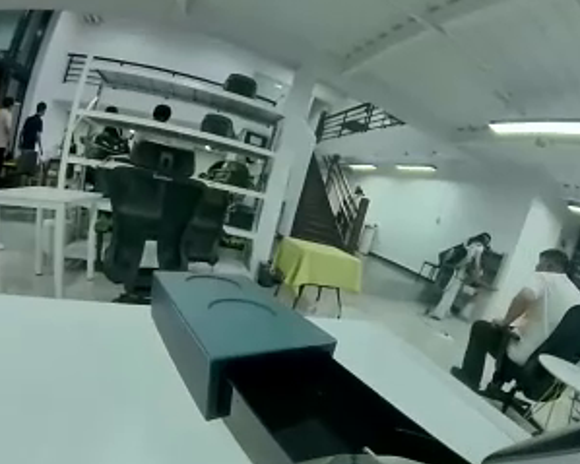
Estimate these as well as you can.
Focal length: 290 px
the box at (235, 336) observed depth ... 1 foot
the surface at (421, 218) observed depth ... 18 feet
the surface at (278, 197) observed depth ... 11 feet
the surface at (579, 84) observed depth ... 6 feet
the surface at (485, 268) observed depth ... 13 feet
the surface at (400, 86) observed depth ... 12 feet
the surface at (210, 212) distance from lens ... 7 feet
